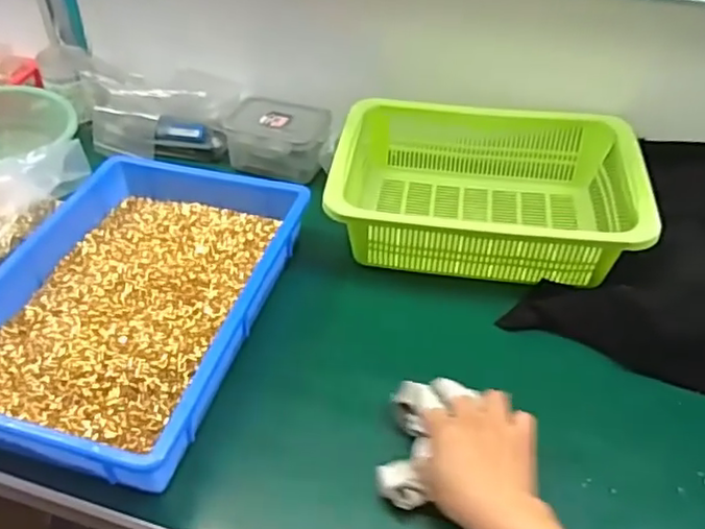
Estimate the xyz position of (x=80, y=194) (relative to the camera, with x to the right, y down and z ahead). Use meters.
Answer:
(-0.297, -0.076, 0.718)

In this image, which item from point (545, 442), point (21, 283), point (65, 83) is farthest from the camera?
point (65, 83)

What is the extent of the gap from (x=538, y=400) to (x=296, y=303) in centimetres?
25.1

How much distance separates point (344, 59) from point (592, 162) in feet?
1.387

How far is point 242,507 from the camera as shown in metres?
0.508

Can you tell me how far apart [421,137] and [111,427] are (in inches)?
20.18

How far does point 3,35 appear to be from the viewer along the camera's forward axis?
90.0 cm

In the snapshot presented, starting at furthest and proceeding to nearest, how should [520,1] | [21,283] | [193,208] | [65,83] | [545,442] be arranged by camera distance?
1. [520,1]
2. [65,83]
3. [193,208]
4. [21,283]
5. [545,442]

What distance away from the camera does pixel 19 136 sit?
35.18 inches

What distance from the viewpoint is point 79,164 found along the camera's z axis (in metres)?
0.747

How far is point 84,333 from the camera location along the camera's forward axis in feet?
1.892

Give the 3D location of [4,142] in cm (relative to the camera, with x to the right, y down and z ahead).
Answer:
(-46.9, -16.3, 88.4)

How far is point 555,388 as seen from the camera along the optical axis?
59.6 cm

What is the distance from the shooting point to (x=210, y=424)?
1.839 ft

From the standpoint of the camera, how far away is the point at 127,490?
506 mm

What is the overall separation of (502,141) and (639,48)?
0.291m

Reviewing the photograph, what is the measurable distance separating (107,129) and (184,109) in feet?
0.345

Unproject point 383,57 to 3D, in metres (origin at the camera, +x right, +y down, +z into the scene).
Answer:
(0.046, -0.317, 1.046)

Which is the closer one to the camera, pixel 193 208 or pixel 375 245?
pixel 375 245

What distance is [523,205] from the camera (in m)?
0.810

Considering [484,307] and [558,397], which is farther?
[484,307]

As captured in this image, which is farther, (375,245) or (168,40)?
(168,40)

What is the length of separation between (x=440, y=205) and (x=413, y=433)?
347 millimetres
